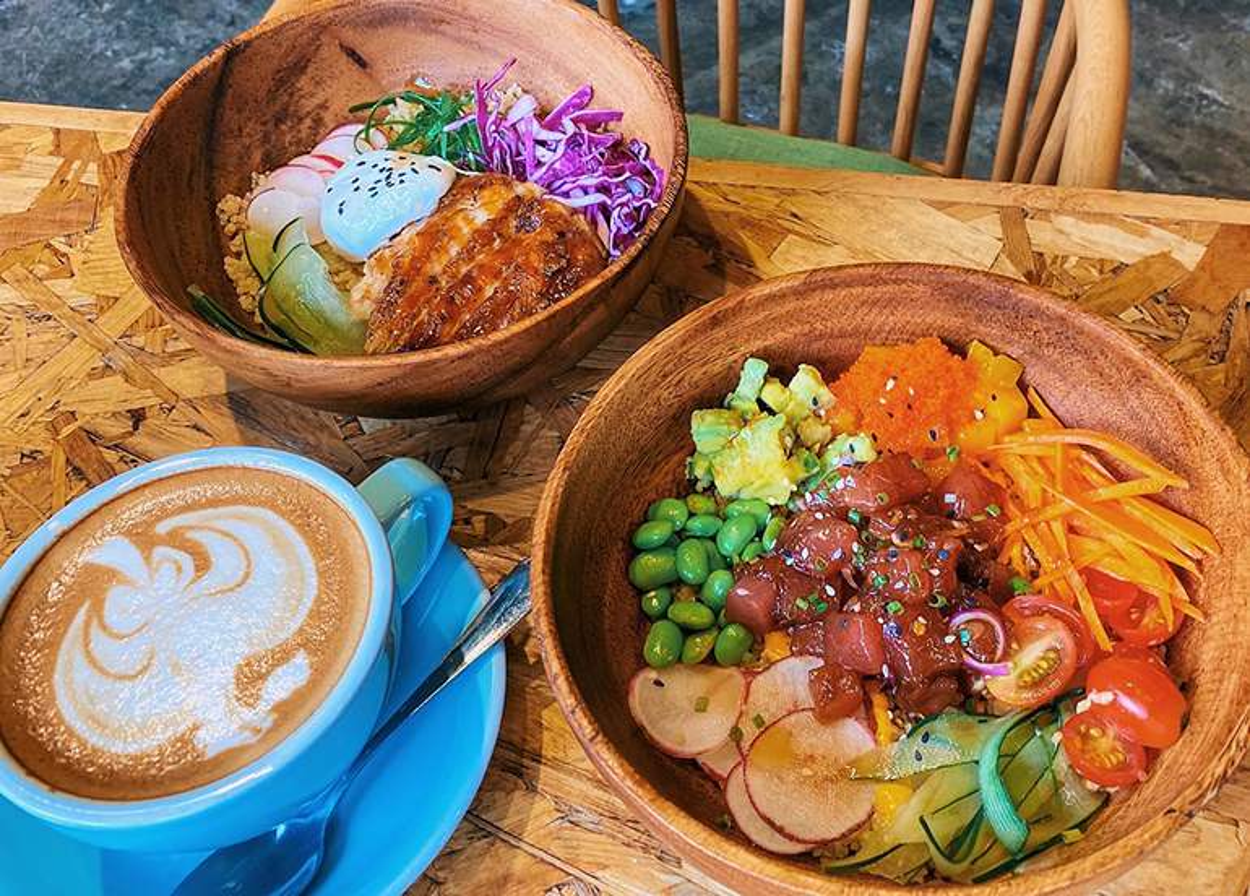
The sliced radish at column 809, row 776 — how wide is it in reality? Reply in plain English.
Somewhere near 1.3 inches.
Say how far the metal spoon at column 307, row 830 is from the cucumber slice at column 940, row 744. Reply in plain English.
Best guess: 6.2 inches.
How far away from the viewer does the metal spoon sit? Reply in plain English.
The camera is 17.1 inches from the metal spoon.
